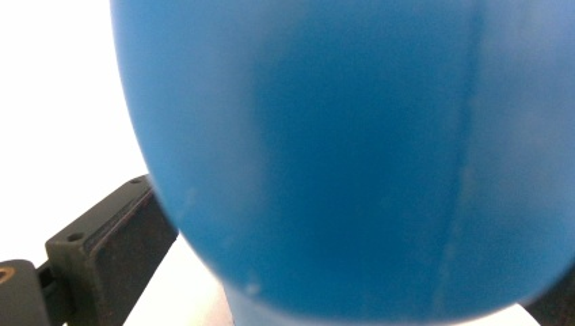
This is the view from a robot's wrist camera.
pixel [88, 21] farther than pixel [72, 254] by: 0.233m
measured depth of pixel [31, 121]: 0.215m
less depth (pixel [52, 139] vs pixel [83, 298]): pixel [83, 298]
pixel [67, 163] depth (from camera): 0.198m
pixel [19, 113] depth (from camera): 0.218m
